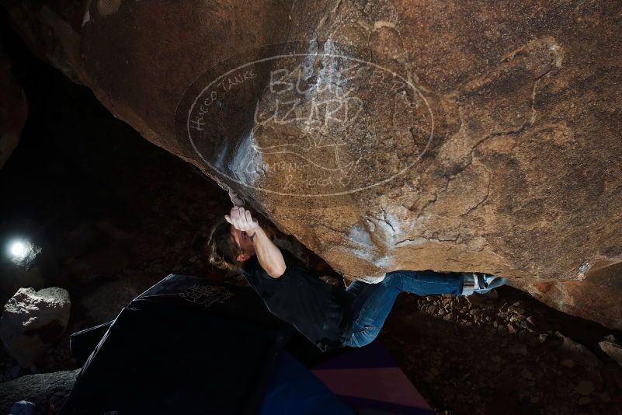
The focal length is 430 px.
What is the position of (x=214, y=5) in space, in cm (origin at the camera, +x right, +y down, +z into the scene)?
(-34, -72, 155)

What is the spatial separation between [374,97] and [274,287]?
915mm

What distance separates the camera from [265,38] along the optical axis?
4.75ft

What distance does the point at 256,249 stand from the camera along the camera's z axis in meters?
1.70

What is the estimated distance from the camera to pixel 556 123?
1.23 m

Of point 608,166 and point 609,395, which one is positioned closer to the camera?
point 608,166

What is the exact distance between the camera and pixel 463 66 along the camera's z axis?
1200 millimetres

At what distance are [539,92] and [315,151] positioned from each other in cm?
65

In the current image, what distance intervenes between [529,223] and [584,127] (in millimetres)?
319

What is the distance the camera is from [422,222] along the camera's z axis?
1.39m

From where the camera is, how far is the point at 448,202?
1.35 meters

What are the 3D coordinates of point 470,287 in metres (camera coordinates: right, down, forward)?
(0.68, 0.34, 1.86)

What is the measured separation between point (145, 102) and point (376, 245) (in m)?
1.14

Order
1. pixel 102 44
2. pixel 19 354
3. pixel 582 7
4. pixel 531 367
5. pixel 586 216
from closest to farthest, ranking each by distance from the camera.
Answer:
1. pixel 582 7
2. pixel 586 216
3. pixel 102 44
4. pixel 531 367
5. pixel 19 354

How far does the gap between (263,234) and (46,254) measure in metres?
2.27

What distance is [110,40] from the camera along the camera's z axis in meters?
1.83

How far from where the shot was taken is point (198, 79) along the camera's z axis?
5.36 feet

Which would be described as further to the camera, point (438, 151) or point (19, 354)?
point (19, 354)

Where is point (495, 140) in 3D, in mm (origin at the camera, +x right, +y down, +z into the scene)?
(531, -194, 1254)

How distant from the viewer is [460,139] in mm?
1263

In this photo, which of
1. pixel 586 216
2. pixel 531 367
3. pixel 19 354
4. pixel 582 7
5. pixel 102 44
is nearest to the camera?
pixel 582 7

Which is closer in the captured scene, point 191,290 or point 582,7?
point 582,7

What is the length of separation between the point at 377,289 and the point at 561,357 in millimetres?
1146
